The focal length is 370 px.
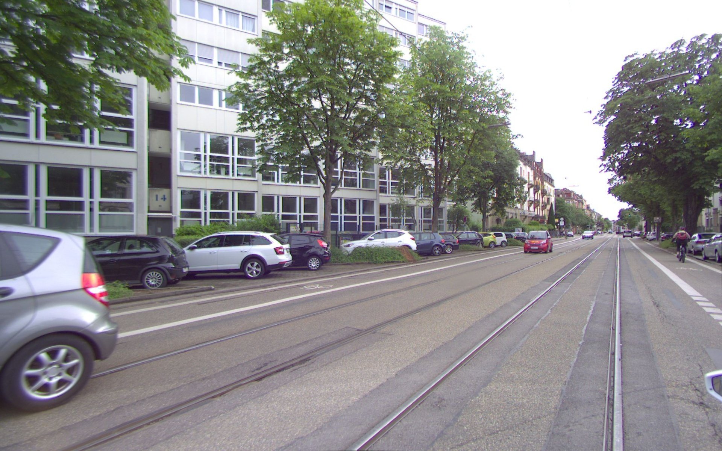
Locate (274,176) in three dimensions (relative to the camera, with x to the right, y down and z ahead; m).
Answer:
(-6.99, -3.94, 29.05)

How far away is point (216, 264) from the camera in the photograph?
11928 mm

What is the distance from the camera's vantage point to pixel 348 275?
11824mm

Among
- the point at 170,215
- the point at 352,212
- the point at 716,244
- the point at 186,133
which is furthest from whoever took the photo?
the point at 352,212

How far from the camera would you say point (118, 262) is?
3.68 metres

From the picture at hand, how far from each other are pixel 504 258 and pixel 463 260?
2117 mm

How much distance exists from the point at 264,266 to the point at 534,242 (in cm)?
1966

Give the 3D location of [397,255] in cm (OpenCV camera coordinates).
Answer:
(164, 125, 1792)

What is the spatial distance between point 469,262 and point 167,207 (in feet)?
66.3

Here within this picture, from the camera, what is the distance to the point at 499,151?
36658 millimetres

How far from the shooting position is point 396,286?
367 inches

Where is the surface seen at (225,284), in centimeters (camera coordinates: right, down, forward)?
(-368, 144, 983)

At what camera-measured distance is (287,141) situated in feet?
51.9

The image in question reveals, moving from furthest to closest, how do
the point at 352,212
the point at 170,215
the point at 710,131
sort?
1. the point at 352,212
2. the point at 170,215
3. the point at 710,131

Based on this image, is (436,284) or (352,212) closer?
(436,284)

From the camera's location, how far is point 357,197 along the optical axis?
32.6 meters

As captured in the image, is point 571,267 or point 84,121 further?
point 571,267

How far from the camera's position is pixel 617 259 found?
17031mm

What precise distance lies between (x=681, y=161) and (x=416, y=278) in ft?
108

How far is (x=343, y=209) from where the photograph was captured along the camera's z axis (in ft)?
115

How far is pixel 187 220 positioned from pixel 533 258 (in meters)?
21.2

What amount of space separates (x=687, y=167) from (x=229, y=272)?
32465 mm

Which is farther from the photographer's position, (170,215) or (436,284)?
(170,215)
